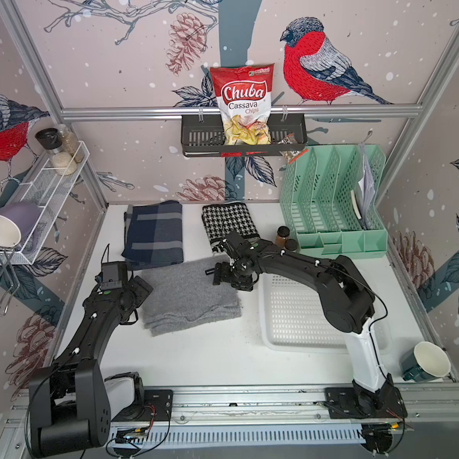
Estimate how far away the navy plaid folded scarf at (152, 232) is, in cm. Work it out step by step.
Endpoints: (123, 232), (182, 232)
True span: about 23.0 cm
Span in pixels = 182 - 123 = 59 px
Focal length: about 280 px
Depth = focal length * true span / span in pixels = 280 * 23.0 / 59 = 109.2 cm
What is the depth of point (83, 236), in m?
1.15
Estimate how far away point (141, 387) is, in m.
0.69
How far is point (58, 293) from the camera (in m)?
0.96
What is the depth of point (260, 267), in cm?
70.8
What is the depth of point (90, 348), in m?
0.47
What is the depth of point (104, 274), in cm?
69.3
